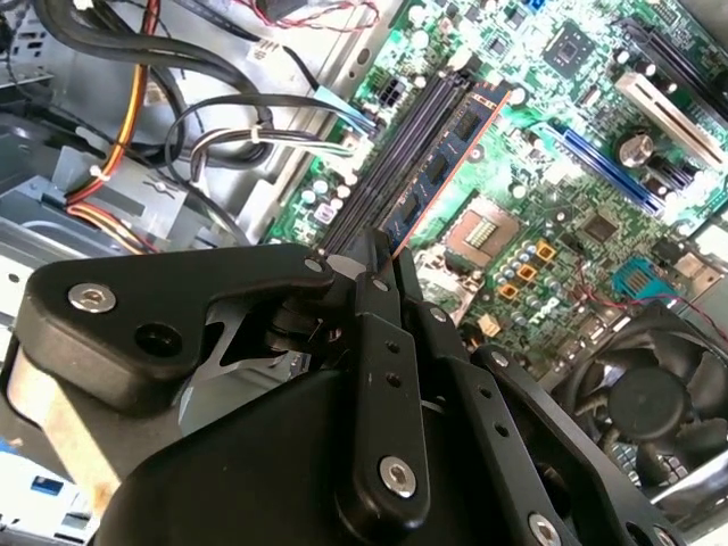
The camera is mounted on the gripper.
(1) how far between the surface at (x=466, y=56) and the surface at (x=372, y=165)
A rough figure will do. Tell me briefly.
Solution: It's about 8 centimeters.
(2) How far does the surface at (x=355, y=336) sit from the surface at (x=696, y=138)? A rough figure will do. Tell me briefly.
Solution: They're about 27 centimeters apart.
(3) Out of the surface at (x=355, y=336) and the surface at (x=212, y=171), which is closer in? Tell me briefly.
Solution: Pretty sure it's the surface at (x=355, y=336).
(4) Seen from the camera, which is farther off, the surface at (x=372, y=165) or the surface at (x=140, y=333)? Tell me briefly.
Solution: I think the surface at (x=372, y=165).
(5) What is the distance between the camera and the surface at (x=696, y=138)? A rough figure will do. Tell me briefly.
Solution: Maybe 26 centimeters.
